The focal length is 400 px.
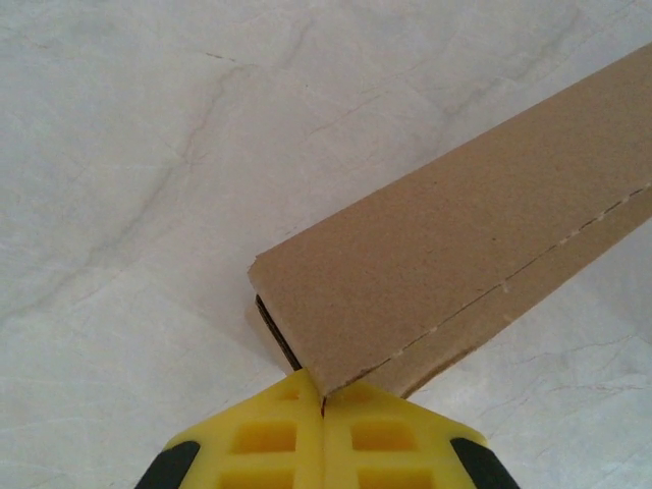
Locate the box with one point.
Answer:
(458, 256)

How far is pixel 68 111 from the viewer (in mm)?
218

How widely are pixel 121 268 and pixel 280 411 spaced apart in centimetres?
17.5

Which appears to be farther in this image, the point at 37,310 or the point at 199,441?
the point at 37,310

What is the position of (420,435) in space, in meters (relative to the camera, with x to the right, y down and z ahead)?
(0.016, 0.031, 0.065)

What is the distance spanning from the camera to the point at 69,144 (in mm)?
216

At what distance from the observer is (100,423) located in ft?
0.670

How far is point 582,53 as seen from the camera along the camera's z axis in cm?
30.4

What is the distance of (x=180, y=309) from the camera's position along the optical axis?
219mm

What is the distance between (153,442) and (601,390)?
0.289 meters

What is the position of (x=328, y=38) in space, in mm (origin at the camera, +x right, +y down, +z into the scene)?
(5, -134, 258)

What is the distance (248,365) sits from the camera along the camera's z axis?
0.733 ft

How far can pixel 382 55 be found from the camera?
26.5 centimetres

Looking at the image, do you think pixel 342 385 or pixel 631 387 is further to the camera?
pixel 631 387

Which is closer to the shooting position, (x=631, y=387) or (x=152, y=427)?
(x=152, y=427)

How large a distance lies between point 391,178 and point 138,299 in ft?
0.544

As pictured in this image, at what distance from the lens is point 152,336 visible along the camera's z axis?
21.4 centimetres

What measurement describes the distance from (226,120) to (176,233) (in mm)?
73
